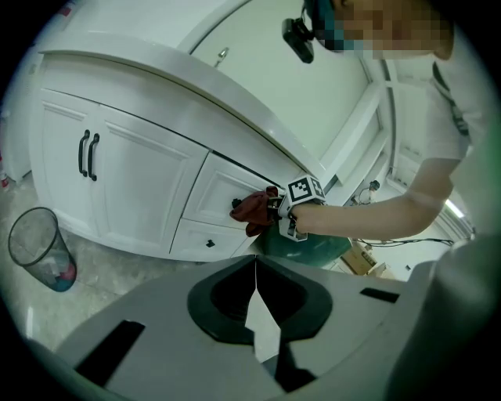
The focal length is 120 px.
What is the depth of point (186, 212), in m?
0.32
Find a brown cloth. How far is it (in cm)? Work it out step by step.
Position in the image: (253, 209)
Endpoints: (248, 196), (272, 224)
Apparent span = √((272 - 248)² + (224 - 196)²) = 37 px
Real span ≈ 11.9 cm
Distance from the camera = focal length × real span / apparent span = 120 × 11.9 / 37 = 38.6 cm
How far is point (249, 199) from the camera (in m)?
0.36
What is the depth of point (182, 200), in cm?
29.3
